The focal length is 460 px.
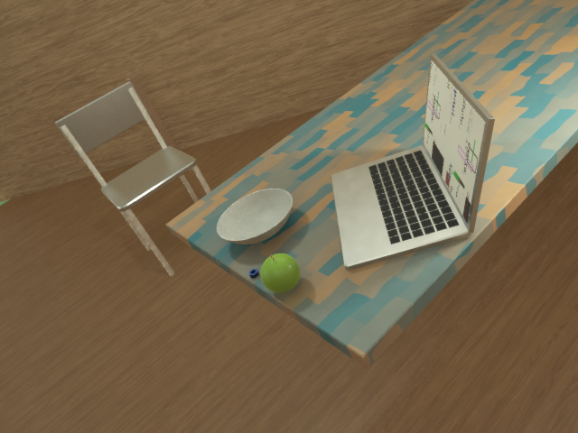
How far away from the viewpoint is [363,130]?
1.143 meters

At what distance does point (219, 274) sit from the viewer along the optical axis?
7.311 ft

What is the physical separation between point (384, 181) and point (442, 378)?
31.02 inches

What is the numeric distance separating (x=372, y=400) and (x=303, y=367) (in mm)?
283

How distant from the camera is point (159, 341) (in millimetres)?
2001

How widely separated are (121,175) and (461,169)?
209.1cm

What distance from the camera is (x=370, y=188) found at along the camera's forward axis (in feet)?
2.971

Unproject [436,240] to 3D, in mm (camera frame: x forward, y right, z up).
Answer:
(726, 233, -38)

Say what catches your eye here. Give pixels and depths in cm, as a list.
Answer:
- bowl (256,216): 99.3 cm
- laptop (418,181): 86.5 cm

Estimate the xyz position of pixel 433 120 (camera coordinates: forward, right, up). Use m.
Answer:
(0.865, 0.272, 0.181)

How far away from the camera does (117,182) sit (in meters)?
2.393

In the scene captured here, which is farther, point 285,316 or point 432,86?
point 285,316

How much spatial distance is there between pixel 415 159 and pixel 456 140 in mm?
189

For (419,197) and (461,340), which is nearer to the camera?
(419,197)

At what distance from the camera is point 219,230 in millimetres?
935

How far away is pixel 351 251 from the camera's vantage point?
77.9cm

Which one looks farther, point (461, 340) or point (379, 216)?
point (461, 340)

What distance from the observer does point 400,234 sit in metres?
0.765
